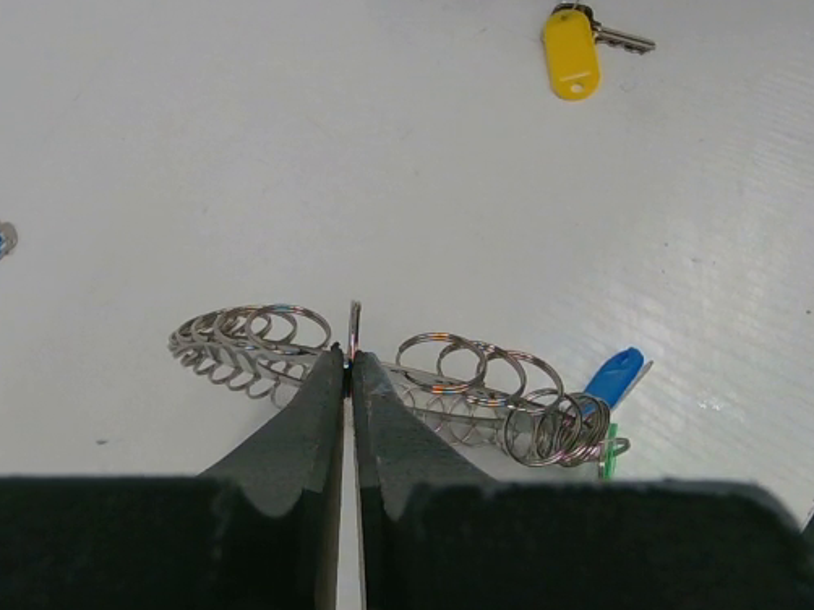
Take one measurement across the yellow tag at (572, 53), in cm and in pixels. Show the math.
True size ≈ 2.3 cm
Endpoints: (546, 58), (596, 50)
Size in the image = sqrt((596 - 546)^2 + (58 - 50)^2) = 51 px
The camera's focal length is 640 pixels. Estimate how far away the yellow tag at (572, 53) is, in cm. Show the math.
Distance = focal length * true size / size in the image = 640 * 2.3 / 51 = 28.9 cm
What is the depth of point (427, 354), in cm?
29.1
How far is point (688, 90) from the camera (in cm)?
28.7
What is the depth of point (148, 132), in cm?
38.4
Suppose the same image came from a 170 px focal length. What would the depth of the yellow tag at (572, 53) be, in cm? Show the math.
Distance = focal length * true size / size in the image = 170 * 2.3 / 51 = 7.7 cm
